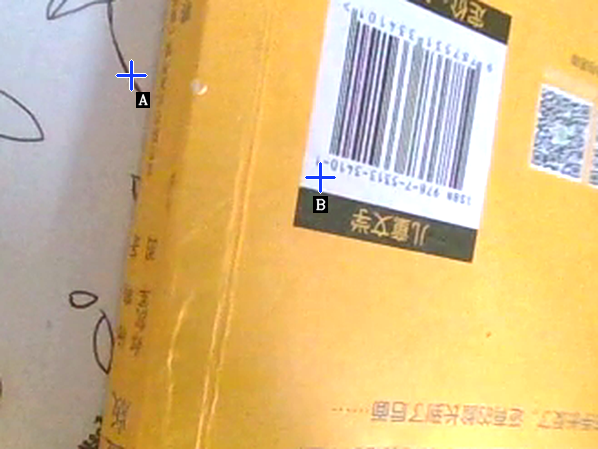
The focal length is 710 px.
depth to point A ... 3.7 inches
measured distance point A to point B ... 1.1 inches
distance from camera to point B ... 3.8 inches
